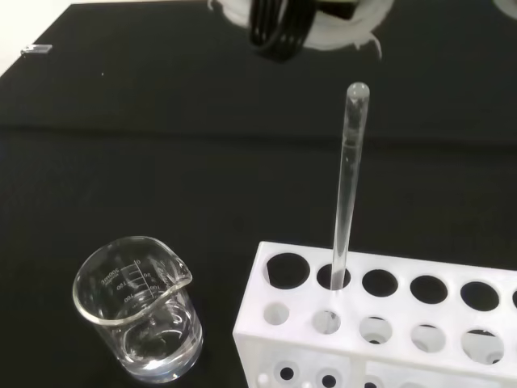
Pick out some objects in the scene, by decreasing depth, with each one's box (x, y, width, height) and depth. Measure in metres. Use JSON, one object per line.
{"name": "small clear plastic piece", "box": [21, 44, 32, 11], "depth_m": 0.771}
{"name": "clear glass beaker", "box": [73, 237, 130, 146], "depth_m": 0.378}

